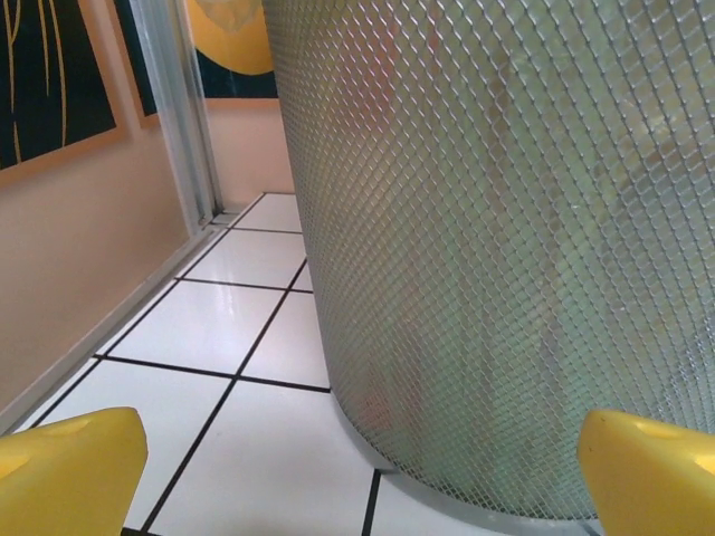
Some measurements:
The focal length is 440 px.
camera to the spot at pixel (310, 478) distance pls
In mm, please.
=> About 219 mm.
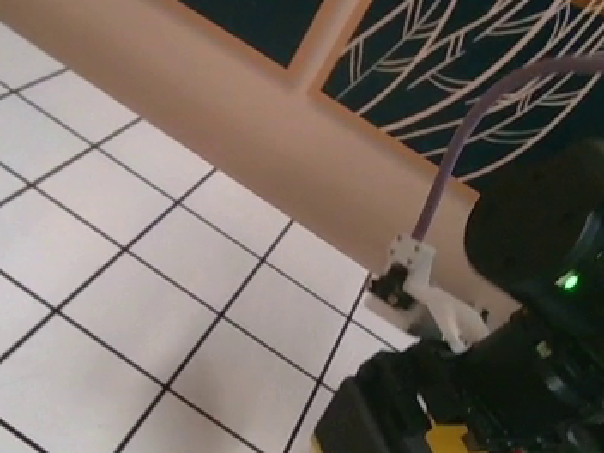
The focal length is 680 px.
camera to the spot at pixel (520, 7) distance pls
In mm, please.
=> About 648 mm.
